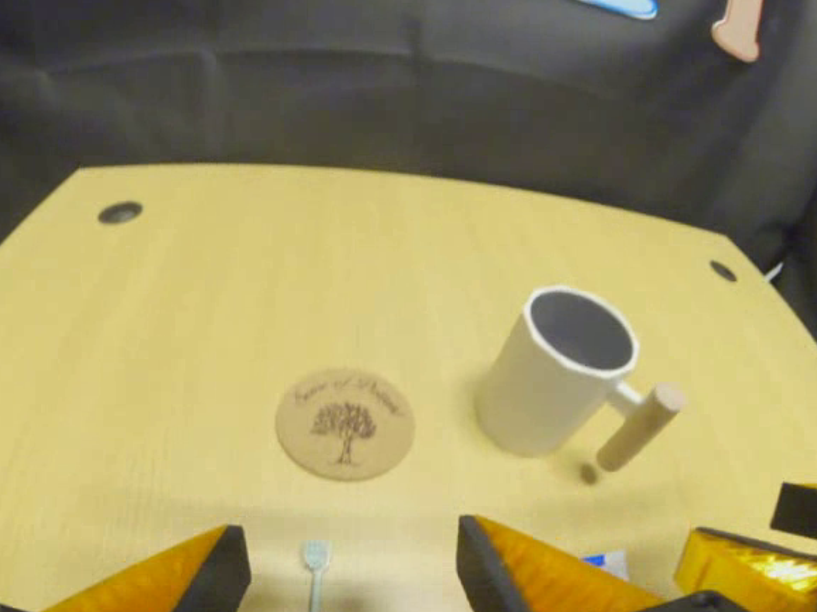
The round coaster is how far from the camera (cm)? Estimated at 30.9 centimeters.
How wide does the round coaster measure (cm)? Just about 9.4 centimeters.
